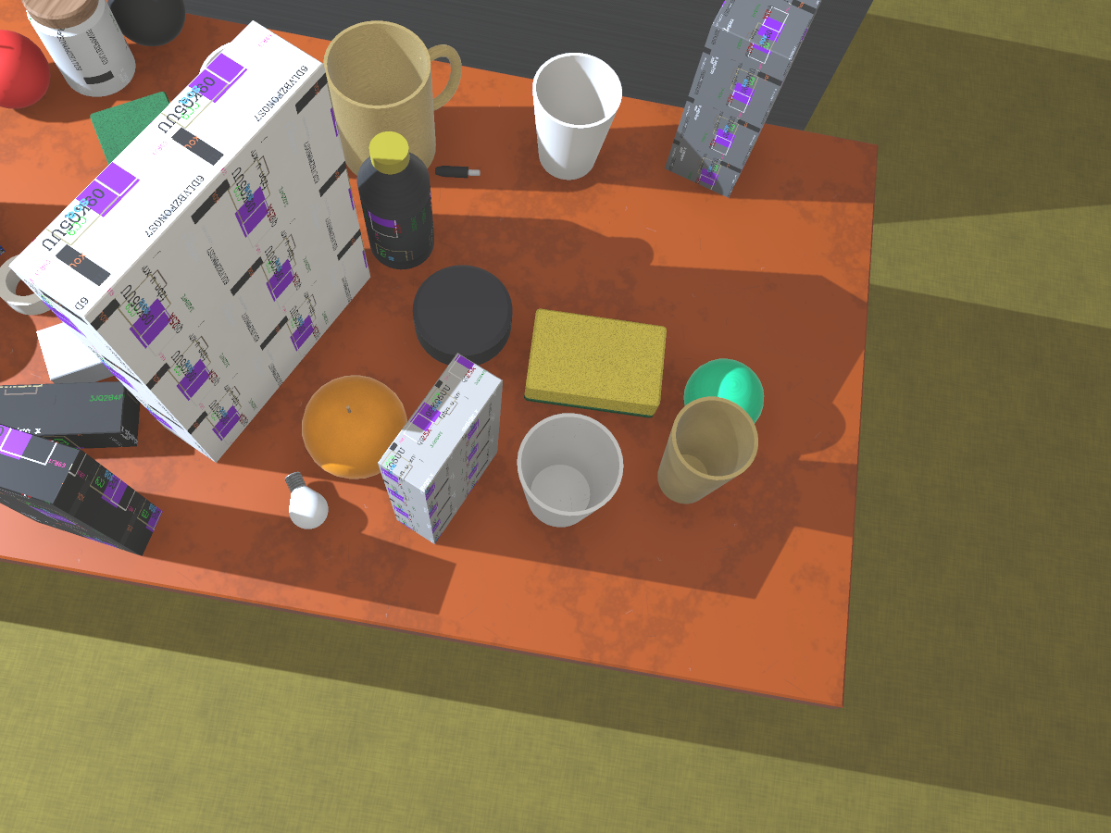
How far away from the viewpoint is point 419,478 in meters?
0.63

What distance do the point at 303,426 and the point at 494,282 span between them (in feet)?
0.67

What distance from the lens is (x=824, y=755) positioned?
1.35m

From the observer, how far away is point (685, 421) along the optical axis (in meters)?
0.75

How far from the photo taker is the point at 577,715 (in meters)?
1.34

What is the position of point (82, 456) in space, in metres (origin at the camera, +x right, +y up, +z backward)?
(-0.305, -0.026, -0.623)

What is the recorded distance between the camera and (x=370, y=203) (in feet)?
2.54

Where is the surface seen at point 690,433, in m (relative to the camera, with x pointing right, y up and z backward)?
(0.109, -0.014, -0.786)

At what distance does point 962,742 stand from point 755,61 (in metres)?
1.05

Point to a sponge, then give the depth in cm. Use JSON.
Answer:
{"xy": [595, 363], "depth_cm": 81.6}

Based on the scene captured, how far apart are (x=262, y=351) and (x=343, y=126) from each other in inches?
8.55

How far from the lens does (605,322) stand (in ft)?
2.72

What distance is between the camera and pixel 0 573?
1341 millimetres

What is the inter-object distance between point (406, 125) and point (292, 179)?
20.6 cm

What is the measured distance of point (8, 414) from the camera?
0.76 m

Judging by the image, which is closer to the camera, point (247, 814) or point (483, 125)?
point (483, 125)

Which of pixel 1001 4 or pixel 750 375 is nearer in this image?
pixel 750 375

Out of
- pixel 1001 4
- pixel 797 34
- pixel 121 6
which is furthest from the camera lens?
pixel 1001 4
